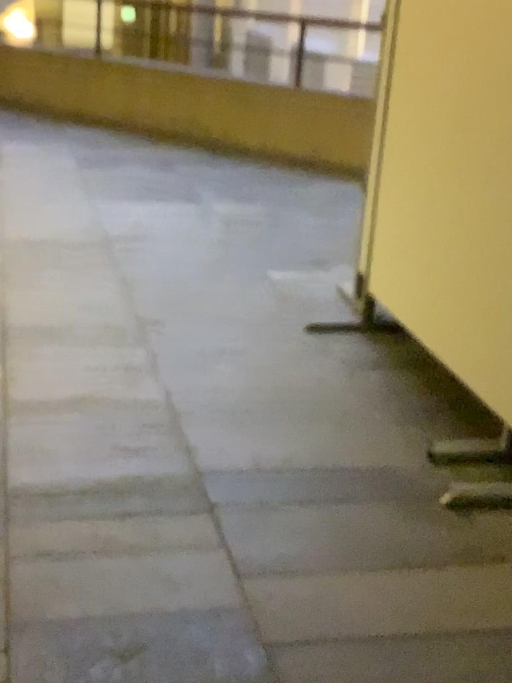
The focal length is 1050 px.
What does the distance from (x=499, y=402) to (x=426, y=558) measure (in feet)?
1.89

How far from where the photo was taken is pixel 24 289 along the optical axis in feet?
12.3

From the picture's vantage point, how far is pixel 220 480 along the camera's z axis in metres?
2.53

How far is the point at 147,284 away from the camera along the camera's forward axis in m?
3.93

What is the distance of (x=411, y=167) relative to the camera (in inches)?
128

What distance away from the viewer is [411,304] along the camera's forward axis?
329 centimetres

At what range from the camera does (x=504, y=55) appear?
2.61 m

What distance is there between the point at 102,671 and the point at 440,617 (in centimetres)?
66

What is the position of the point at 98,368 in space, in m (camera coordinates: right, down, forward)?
(-0.47, 0.08, 3.12)

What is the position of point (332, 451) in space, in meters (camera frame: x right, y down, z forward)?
(0.20, 0.28, 2.73)

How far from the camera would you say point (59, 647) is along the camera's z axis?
1.88m

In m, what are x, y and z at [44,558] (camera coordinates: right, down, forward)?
(-0.43, 0.43, 2.14)

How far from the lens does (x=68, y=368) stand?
310 cm

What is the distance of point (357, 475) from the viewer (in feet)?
8.56
